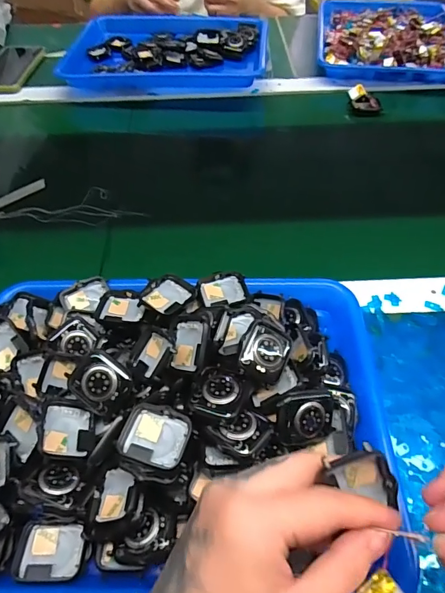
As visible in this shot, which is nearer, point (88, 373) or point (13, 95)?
point (88, 373)

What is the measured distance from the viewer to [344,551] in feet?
0.631

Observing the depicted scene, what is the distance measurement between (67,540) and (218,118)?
64.1 centimetres

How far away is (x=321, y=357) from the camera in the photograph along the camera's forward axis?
13.11 inches

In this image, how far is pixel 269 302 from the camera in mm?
383

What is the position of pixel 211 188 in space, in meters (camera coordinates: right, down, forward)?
(-0.029, -0.283, 1.086)

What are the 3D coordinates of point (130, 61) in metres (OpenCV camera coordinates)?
(-0.148, -0.376, 0.665)

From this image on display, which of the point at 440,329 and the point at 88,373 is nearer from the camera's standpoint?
the point at 88,373

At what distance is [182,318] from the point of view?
31.8cm

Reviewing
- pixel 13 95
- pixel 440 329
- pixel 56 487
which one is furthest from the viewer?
pixel 13 95

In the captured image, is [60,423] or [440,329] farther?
[440,329]

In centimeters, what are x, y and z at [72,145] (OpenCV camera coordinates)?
(-35.8, -36.1, 99.6)

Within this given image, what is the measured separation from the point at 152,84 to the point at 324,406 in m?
0.584

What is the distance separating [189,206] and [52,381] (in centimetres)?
84.2

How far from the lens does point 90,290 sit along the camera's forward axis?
38.5cm

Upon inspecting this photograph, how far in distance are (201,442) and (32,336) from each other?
6.51 inches

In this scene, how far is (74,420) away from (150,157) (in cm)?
84.3

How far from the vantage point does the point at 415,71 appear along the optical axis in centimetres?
64.7

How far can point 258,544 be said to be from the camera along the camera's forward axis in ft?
0.557

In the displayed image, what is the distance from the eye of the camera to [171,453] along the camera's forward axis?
26.7cm

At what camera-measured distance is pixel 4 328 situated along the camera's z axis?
34.9 centimetres

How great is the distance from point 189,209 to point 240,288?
772 mm

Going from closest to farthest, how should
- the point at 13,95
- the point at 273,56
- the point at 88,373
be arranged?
the point at 88,373, the point at 13,95, the point at 273,56
